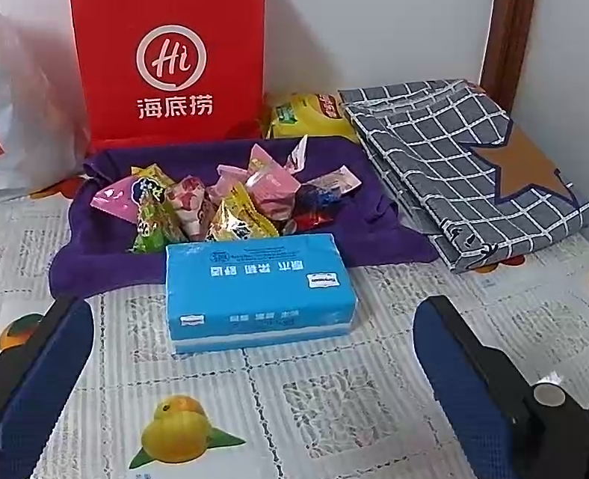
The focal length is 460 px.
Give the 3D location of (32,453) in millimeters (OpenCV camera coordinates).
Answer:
(-50, 45, 74)

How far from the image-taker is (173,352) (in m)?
0.38

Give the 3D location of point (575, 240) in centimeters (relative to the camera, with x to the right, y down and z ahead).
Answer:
(37.8, 1.4, 53.6)

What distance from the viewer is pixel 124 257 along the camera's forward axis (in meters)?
0.41

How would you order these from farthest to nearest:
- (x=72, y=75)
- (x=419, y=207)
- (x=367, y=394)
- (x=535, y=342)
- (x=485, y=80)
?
(x=485, y=80)
(x=72, y=75)
(x=419, y=207)
(x=535, y=342)
(x=367, y=394)

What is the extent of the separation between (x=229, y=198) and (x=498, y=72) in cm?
59.9

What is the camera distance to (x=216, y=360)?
38.3cm

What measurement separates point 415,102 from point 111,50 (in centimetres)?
44.5

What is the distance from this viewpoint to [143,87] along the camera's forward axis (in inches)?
20.21

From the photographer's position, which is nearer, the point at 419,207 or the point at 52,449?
the point at 52,449

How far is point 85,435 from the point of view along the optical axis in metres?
0.31

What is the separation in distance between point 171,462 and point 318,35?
0.60 m

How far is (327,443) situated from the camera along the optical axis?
0.33 meters

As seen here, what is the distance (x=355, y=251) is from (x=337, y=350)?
0.11 meters

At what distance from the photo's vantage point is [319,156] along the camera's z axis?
23.78 inches

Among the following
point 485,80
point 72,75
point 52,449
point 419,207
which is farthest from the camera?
point 485,80

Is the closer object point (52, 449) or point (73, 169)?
point (52, 449)

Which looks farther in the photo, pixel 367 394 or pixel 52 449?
pixel 367 394

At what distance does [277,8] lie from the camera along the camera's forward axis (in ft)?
2.00

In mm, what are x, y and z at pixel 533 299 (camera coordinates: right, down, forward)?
(262, 73, 455)

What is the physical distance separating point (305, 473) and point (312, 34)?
590 mm

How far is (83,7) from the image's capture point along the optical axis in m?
0.42

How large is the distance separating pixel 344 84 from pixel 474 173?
26.7 cm
